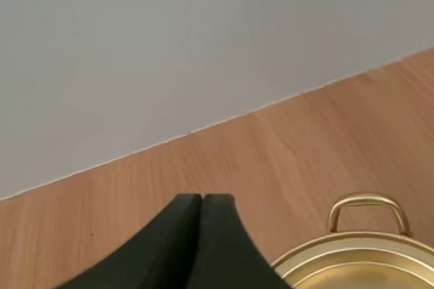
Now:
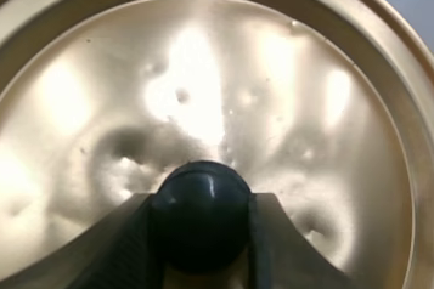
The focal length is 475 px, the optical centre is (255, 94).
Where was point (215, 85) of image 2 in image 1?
out of view
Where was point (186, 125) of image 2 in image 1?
out of view
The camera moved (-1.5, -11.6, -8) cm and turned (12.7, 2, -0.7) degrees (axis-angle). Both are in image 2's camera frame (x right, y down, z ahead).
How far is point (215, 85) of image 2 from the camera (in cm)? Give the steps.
Match in image 1: out of view, so can't triangulate
Depth by eye ≈ 15.5 cm
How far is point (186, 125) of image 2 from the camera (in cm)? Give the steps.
Match in image 1: out of view, so can't triangulate
Depth by eye ≈ 15.1 cm
